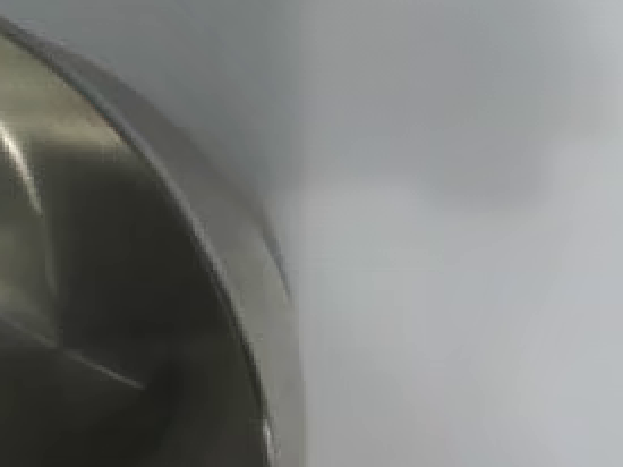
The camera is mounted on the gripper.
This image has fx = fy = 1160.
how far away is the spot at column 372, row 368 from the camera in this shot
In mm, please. 302
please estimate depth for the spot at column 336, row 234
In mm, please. 302
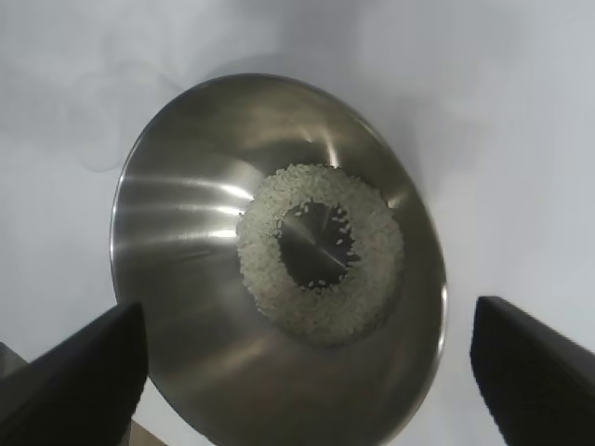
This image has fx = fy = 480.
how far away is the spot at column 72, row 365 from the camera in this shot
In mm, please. 88
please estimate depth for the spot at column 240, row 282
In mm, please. 347
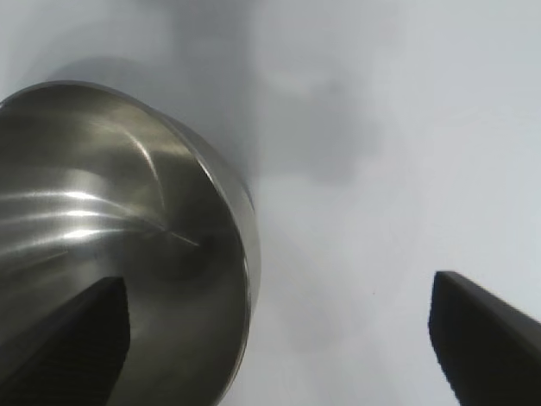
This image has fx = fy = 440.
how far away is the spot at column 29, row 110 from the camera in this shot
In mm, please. 257
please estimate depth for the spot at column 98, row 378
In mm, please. 104
